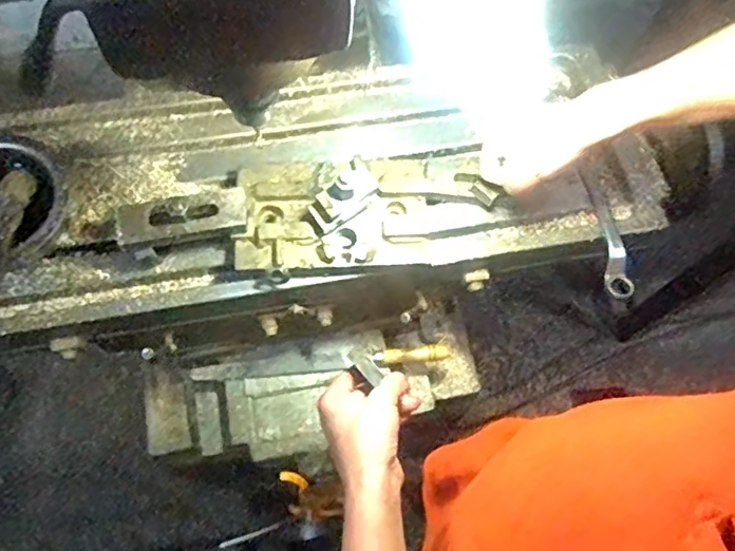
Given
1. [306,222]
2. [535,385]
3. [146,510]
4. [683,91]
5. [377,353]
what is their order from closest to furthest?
1. [683,91]
2. [306,222]
3. [377,353]
4. [146,510]
5. [535,385]

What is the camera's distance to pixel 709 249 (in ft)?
3.73

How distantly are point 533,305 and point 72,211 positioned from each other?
45.18 inches

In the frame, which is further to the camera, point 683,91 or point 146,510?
point 146,510

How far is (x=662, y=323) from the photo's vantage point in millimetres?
1393

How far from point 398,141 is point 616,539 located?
1.513 ft

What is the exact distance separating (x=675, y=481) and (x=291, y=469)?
0.49 meters

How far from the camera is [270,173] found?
1.960ft

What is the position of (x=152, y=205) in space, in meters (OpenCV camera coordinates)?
(-0.193, -0.063, 0.554)

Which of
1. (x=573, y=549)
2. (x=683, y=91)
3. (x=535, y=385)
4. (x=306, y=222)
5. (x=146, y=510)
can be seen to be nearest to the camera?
(x=573, y=549)

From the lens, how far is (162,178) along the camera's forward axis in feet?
2.02

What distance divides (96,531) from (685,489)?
1110 mm

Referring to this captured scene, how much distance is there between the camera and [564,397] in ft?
4.83

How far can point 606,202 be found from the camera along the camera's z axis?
2.109ft

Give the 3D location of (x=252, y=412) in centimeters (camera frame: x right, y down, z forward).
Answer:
(-13.1, 15.6, 70.3)

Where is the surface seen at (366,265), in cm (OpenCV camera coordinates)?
(0.0, -0.9, 57.0)

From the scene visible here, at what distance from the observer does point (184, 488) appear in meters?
1.25

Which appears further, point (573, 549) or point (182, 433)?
point (182, 433)

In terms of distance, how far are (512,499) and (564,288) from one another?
1.17 metres

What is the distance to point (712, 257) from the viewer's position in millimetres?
1144

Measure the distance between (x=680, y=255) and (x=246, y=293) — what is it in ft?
3.14

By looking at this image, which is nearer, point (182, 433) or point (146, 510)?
point (182, 433)

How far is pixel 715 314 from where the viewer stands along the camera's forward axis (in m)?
1.30
